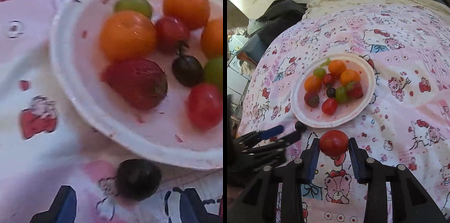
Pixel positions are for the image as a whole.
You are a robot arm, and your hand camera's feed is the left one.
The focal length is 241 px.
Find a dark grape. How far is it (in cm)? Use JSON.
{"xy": [138, 180], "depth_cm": 13.2}
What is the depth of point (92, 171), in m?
0.146
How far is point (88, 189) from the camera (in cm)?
14.1
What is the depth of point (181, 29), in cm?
17.8
